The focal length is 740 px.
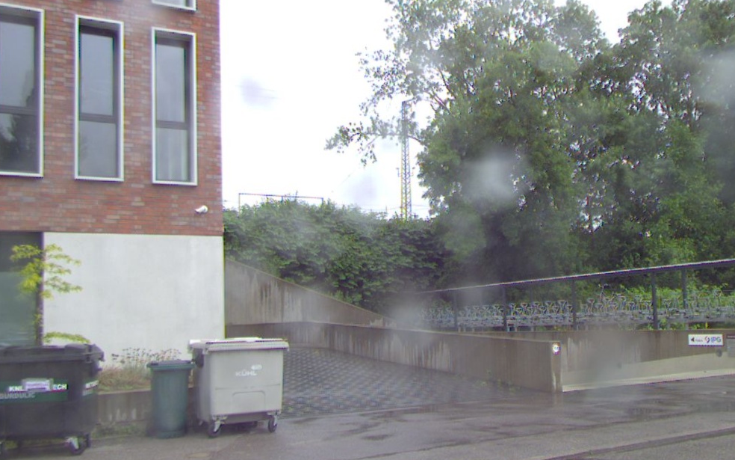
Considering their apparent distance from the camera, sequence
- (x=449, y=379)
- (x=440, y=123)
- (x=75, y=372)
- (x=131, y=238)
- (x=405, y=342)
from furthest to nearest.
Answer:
1. (x=440, y=123)
2. (x=405, y=342)
3. (x=449, y=379)
4. (x=131, y=238)
5. (x=75, y=372)

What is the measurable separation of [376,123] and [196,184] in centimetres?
3331

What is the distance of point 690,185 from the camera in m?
42.5

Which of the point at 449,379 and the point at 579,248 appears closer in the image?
the point at 449,379

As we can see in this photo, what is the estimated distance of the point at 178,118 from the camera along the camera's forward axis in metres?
14.9

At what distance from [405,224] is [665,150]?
16768mm

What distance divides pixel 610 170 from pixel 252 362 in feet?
124

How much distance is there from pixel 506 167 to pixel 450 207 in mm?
4233

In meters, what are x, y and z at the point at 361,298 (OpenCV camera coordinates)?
(-0.32, 3.77, 41.68)

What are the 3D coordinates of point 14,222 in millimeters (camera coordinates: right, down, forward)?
(-6146, -119, 13300)

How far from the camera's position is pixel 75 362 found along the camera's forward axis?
9.32 meters

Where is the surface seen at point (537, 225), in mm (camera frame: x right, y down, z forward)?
(8770, -229, 37378)

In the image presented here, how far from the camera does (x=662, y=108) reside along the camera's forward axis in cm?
5579

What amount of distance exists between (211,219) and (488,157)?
2437cm

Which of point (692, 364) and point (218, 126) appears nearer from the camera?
point (218, 126)

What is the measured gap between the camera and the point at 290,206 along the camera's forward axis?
43.2 meters

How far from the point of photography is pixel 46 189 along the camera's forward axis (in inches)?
531

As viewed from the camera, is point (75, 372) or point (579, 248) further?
point (579, 248)

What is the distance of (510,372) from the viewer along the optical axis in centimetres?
1617

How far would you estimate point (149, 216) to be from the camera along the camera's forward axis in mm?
14238

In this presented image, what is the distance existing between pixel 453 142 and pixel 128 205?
1136 inches

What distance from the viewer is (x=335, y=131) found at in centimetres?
4879

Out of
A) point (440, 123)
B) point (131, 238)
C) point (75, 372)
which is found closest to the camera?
point (75, 372)
